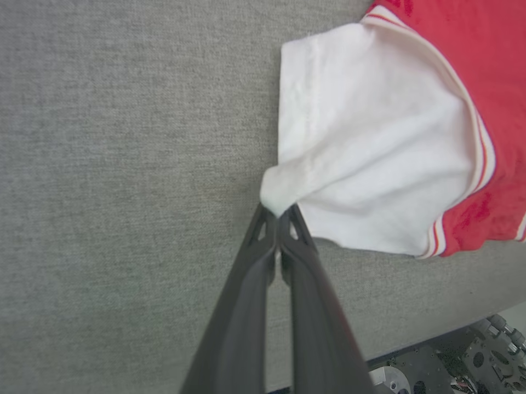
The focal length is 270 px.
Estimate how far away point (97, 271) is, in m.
0.11
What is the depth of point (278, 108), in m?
0.13
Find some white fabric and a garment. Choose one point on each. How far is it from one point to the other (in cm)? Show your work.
White fabric: at (373, 168), depth ≈ 12.2 cm
Garment: at (449, 125), depth ≈ 12.9 cm
Offset in the image plane ≈ 4.6 cm
Depth offset = 12.9 − 12.2 = 0.7 cm
Distance = √(offset in the image plane² + depth offset²) = √(4.6² + 0.7²) = 4.7 cm
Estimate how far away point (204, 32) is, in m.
0.12
